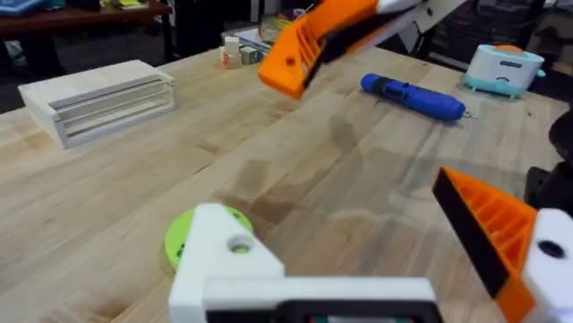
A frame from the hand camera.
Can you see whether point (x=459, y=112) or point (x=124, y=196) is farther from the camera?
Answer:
Point (x=459, y=112)
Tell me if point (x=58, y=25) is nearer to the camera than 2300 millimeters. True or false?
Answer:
True
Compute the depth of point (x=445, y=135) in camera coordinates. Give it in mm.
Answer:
About 583 millimeters
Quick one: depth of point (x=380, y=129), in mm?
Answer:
About 573 millimeters
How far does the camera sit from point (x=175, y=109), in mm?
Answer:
About 557 millimeters
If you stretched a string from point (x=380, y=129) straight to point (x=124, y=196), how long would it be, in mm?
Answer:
About 418 millimeters
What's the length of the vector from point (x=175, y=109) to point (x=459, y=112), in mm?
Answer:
About 512 millimeters
